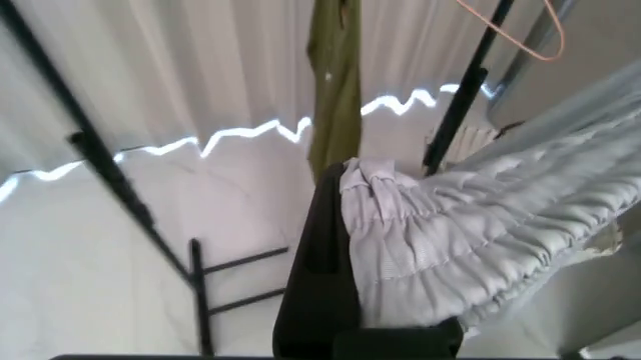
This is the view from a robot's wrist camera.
### Give the 3D distance separating the spot at pixel column 144, row 124 and the spot at pixel column 201, row 180. Use m. Leave out the unit.
0.31

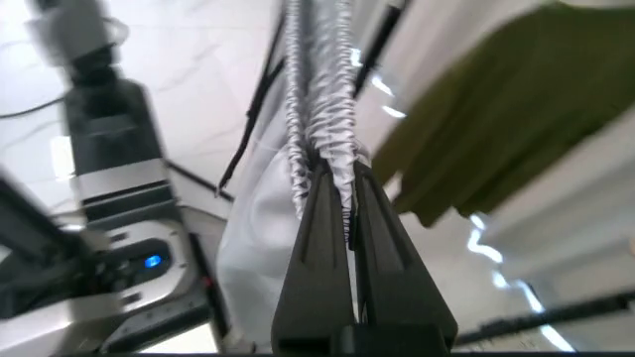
### Give the 3D distance separating the spot at pixel column 161, row 192 and the spot at pixel column 492, row 290. Use m. Leave out the unit.
1.32

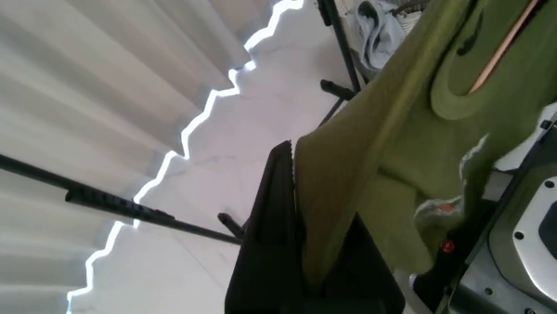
### Give the 3D distance separating the spot at pixel column 158, row 81 and the spot at pixel column 187, row 179. Use m. Leave out the unit.
0.46

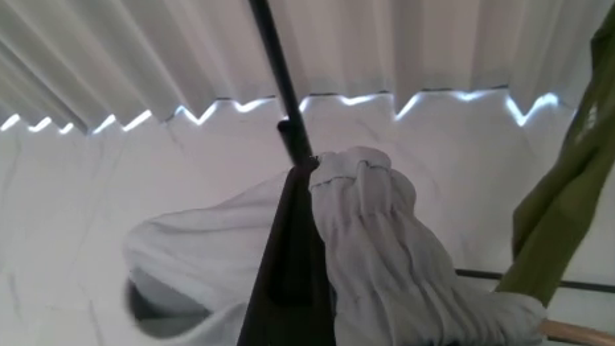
### Give the 3D distance separating the spot at pixel column 165, row 168 and the spot at pixel column 501, row 259. Use m. Leave out the unit.
1.17

